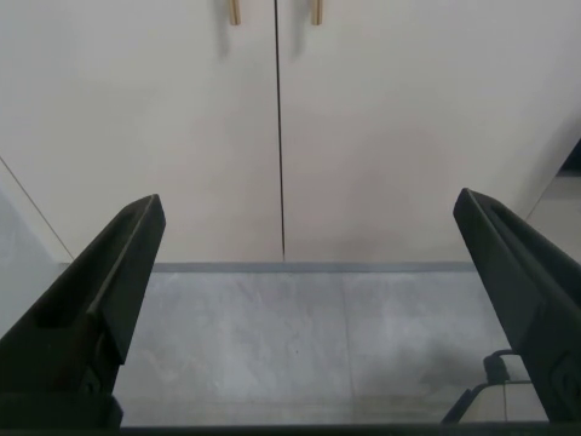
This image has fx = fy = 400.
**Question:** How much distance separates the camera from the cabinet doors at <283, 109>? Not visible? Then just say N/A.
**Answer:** Somewhere near 47.5 centimeters.

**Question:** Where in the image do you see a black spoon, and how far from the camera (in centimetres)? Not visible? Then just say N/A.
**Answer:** N/A

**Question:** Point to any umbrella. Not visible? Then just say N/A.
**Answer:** N/A

